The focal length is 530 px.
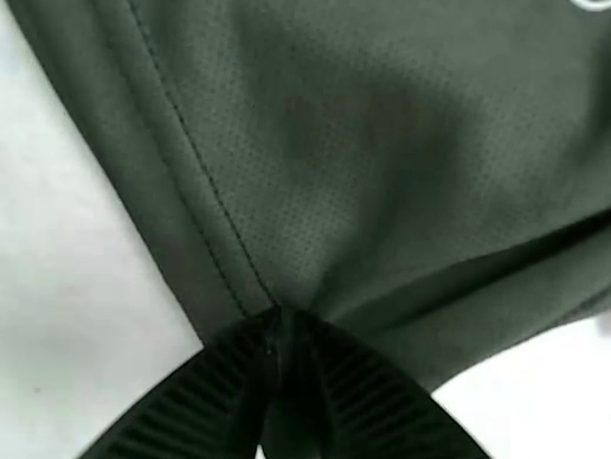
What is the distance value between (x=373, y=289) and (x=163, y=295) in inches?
1.87

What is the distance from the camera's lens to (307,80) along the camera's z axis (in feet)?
0.35

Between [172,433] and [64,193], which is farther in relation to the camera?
[64,193]

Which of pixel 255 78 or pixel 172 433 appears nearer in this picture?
pixel 172 433

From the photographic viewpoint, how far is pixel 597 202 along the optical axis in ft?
0.36

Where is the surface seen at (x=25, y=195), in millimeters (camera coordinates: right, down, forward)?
(-60, -7, 117)

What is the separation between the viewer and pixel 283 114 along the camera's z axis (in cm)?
11.1

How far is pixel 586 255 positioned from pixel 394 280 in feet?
0.13

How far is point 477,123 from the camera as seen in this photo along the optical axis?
0.349 feet

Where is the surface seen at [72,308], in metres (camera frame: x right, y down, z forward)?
(-0.053, 0.018, 0.124)

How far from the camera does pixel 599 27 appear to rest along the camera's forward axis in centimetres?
10.2

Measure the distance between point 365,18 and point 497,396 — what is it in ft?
0.29

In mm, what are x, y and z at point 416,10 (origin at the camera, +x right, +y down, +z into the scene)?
(21, -41, 101)

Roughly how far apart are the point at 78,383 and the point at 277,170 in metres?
0.07

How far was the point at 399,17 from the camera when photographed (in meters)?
0.10

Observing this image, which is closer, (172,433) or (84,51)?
(172,433)

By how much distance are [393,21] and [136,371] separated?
96 mm

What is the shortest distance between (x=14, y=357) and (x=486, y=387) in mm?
112

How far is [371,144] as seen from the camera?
0.367 feet

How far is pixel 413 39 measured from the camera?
10.2 cm

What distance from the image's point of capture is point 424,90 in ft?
0.35
